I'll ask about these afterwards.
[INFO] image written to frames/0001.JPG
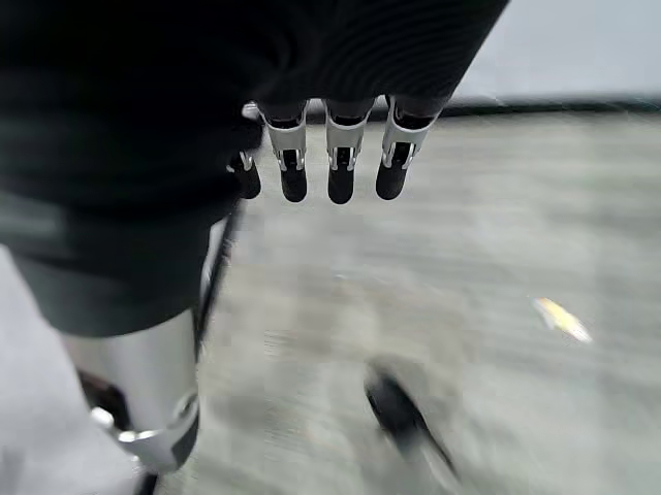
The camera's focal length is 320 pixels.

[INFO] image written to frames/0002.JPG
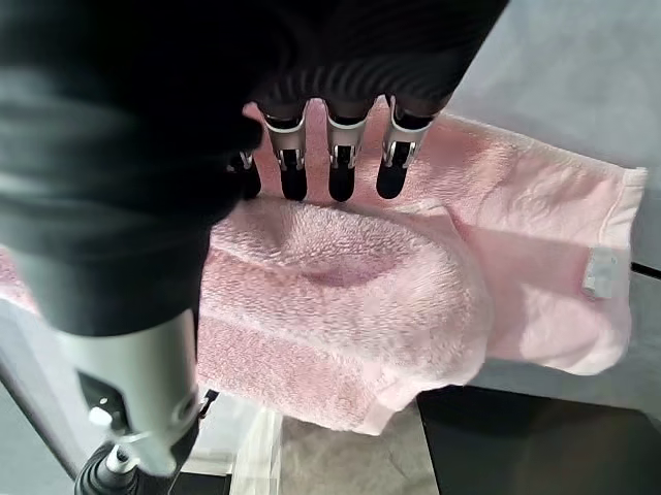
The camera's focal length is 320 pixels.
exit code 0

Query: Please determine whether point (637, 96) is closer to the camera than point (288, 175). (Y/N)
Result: N
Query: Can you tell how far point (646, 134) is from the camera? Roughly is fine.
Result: 8 in
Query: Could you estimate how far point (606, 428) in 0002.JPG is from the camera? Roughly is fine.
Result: 16 in
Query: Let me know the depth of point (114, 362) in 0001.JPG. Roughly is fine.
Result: 3 in
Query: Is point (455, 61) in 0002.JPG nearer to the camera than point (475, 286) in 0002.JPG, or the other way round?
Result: Point (455, 61) in 0002.JPG
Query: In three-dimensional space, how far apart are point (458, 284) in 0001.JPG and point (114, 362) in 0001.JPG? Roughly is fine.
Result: 25 in
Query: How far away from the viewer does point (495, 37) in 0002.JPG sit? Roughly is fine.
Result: 7 in
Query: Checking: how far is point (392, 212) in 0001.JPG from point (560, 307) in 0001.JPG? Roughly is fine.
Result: 14 in
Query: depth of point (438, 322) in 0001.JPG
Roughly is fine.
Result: 24 in
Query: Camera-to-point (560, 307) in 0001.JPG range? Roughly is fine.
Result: 22 in
